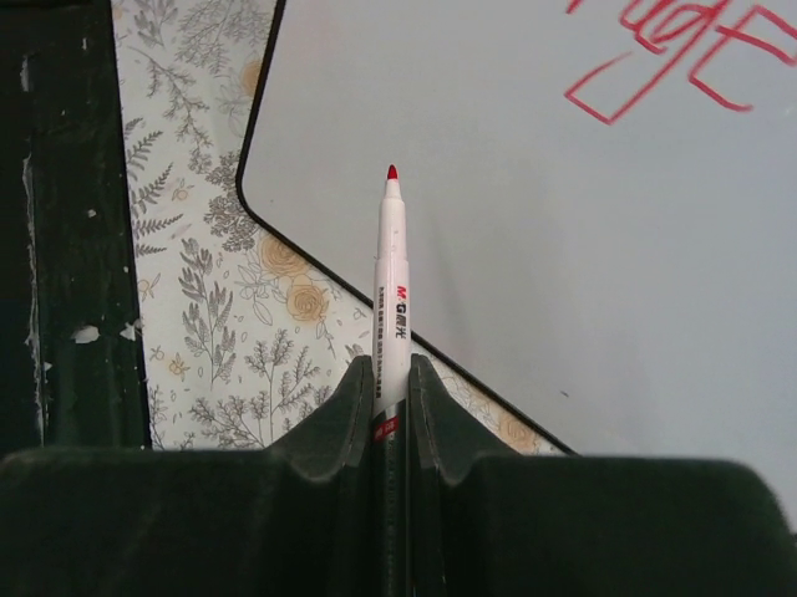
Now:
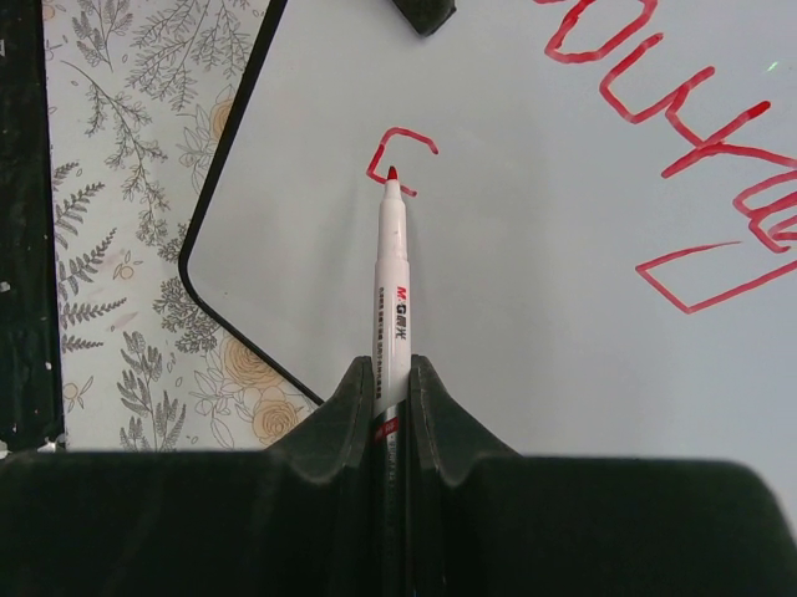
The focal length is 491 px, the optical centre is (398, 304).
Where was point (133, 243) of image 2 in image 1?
[186, 172]
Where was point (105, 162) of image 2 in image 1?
[162, 115]
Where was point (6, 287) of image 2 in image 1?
[93, 213]
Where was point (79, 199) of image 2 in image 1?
[144, 144]
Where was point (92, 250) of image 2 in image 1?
[155, 180]
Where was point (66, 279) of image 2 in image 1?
[137, 202]
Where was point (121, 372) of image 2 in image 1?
[181, 269]
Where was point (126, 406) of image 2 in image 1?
[186, 294]
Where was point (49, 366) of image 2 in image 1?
[126, 269]
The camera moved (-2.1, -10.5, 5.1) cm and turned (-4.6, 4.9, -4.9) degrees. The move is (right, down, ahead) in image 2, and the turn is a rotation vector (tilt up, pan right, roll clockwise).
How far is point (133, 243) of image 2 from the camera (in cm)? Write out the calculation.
In image 1: (186, 172)
Lens distortion: small
Corrected for the turn = (186, 172) rotated by (4.6, -4.9, 4.9) degrees = (142, 101)
Disparity in y = 101 − 243 = -142 px
Pixels from centre = 101 − 304 = -203 px
Depth = (focal length × move down − pixels from centre × move ahead) ÷ disparity = (491 × (-10.5) − (-203) × 5.1) ÷ (-142) = (-5155.5 − (-1035.3)) ÷ (-142) = -4120.2 ÷ (-142) = 29.0 cm
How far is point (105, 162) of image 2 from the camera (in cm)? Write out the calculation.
In image 1: (162, 115)
Lens distortion: small
Corrected for the turn = (162, 115) rotated by (4.6, -4.9, 4.9) degrees = (118, 35)
Disparity in y = 35 − 162 = -127 px
Pixels from centre = 35 − 304 = -269 px
Depth = (focal length × move down − pixels from centre × move ahead) ÷ disparity = (491 × (-10.5) − (-269) × 5.1) ÷ (-127) = (-5155.5 − (-1371.9)) ÷ (-127) = -3783.6 ÷ (-127) = 29.8 cm
